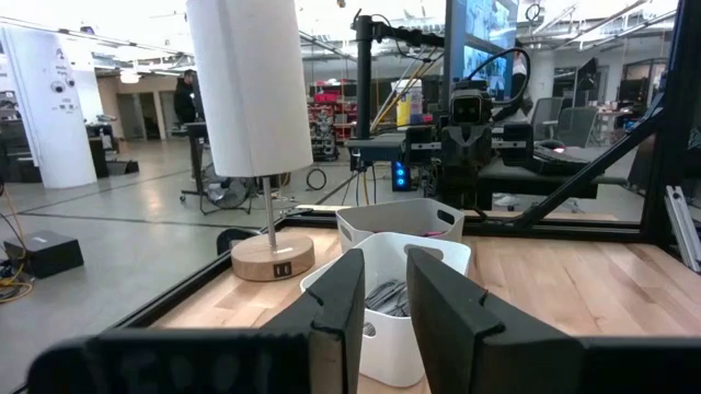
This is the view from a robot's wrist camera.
pixel (677, 150) depth from viewpoint: 0.58 meters.
spatial distance pixel (673, 70) to pixel (677, 150): 0.13 meters.
pixel (358, 321) compared to pixel (673, 70), nearer: Pixel (358, 321).
pixel (87, 169) distance to camera: 5.02 meters.
